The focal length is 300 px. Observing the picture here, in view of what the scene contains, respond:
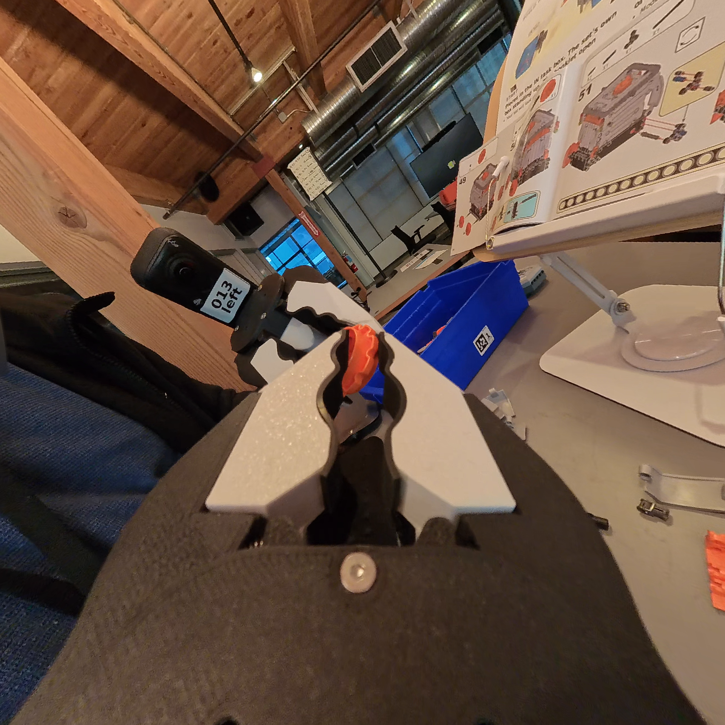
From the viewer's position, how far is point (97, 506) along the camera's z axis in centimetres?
21.8

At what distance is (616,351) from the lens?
0.334 meters

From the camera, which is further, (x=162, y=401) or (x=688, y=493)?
(x=162, y=401)

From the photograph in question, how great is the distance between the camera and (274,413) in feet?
0.281

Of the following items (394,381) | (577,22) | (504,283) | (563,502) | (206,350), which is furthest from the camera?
(206,350)

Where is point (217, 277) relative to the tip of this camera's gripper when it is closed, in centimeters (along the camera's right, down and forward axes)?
(-11.3, -5.1, 8.4)

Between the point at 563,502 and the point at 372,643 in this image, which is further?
the point at 563,502

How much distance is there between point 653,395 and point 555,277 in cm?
33.5

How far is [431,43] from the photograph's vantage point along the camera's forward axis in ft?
13.283

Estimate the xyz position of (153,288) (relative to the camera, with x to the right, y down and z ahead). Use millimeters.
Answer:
(-141, -50, 205)

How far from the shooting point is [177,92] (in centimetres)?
253.7

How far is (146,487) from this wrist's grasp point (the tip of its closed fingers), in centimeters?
24.2

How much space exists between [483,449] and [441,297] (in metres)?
0.634

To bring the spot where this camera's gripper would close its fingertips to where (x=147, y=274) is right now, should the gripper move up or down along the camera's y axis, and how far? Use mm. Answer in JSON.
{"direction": "up", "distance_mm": 43}

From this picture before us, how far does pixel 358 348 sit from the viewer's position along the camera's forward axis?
133mm

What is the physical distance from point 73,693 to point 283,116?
5.784 meters

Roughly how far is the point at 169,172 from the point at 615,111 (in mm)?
5249

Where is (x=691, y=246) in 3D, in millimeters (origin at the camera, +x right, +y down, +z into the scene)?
(420, -148, 388)

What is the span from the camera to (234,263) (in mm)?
4891

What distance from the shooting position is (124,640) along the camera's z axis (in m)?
0.042

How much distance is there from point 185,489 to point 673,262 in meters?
0.561

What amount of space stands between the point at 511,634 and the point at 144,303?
807mm

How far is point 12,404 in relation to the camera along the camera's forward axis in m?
0.221

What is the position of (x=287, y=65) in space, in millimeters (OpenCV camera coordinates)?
(-916, -3605, 3697)

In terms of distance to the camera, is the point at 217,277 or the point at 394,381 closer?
the point at 394,381

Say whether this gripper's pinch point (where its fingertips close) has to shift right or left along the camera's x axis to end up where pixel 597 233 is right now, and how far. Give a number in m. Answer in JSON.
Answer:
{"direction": "right", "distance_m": 0.178}

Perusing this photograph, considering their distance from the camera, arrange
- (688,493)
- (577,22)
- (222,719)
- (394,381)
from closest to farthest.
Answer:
(222,719)
(394,381)
(688,493)
(577,22)
